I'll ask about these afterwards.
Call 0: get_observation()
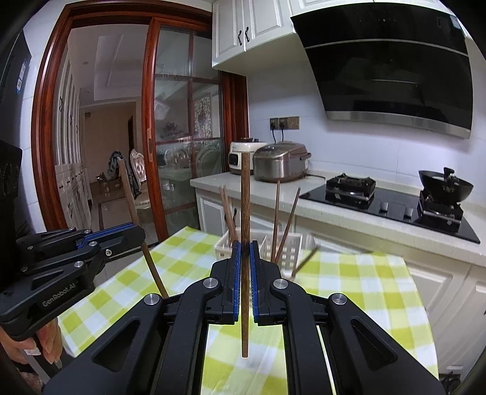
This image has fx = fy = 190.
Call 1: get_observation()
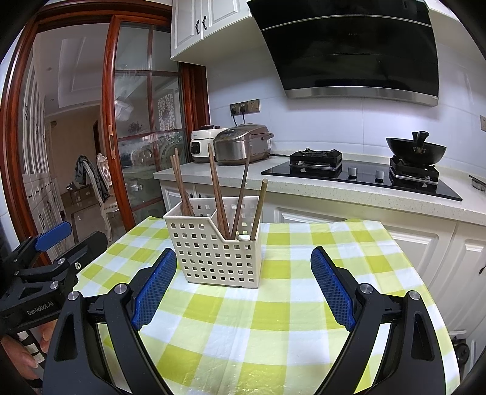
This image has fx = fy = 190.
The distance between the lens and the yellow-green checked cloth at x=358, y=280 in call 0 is 383 millimetres.
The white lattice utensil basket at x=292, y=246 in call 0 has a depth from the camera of 352 millimetres.
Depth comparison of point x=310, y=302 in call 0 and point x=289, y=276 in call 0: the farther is point x=289, y=276 in call 0.
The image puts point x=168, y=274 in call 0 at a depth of 454 millimetres.
